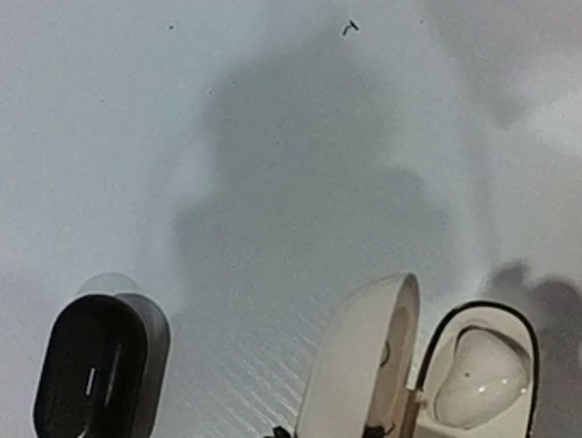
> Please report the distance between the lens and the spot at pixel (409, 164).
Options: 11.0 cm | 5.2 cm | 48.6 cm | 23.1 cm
23.1 cm
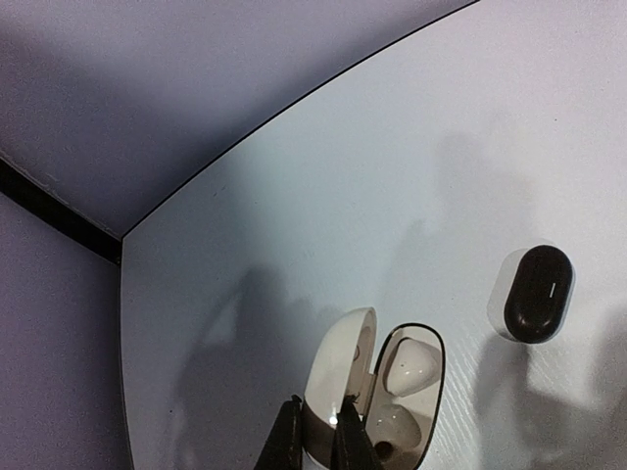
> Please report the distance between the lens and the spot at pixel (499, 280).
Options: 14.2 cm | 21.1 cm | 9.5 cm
21.1 cm
